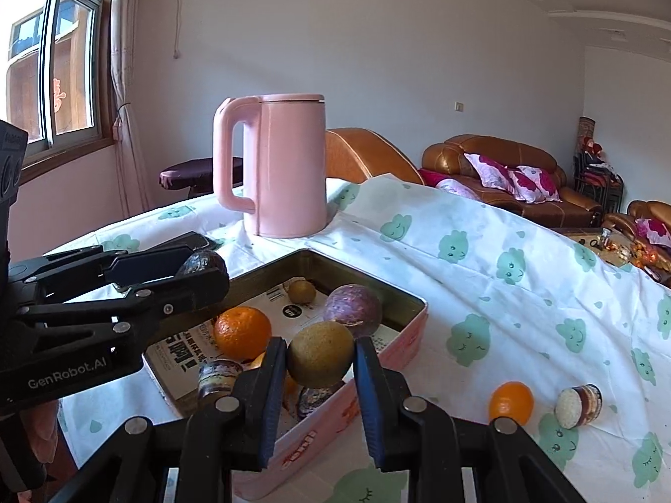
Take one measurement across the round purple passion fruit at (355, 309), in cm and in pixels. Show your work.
Real size ≈ 4.8 cm
Opposite edges: (329, 295), (380, 322)
Size in pixels = √((380 - 329)² + (322 - 295)²) = 58 px
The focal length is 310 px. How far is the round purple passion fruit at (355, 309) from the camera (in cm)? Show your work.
Depth = focal length × real size / size in pixels = 310 × 4.8 / 58 = 25.7 cm
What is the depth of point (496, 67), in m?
2.265
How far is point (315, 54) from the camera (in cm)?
199.3
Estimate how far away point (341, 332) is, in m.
0.117
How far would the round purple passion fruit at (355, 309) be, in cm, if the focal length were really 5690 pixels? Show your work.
Depth = focal length × real size / size in pixels = 5690 × 4.8 / 58 = 470.9 cm
